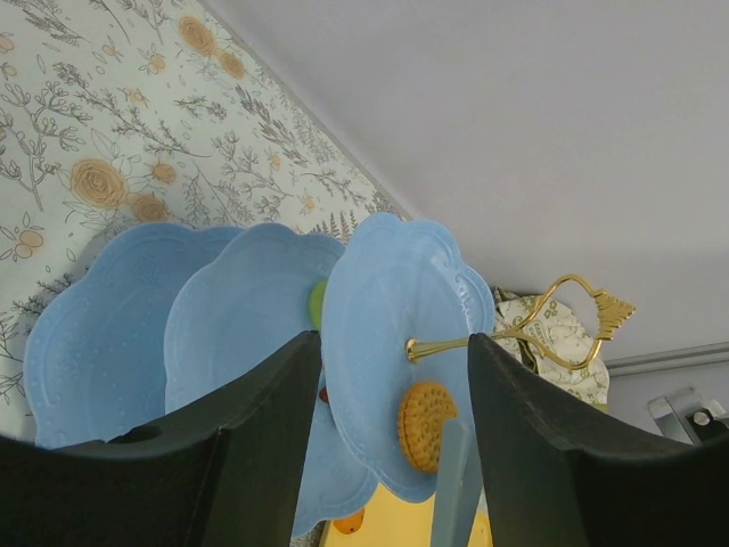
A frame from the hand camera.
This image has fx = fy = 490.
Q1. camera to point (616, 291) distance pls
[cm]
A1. 78.5

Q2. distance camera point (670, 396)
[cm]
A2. 19.9

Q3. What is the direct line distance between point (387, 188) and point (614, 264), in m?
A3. 0.375

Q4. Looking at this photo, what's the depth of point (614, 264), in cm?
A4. 73.5

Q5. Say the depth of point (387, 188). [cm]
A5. 68.4

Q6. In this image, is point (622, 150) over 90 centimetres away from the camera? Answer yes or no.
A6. no

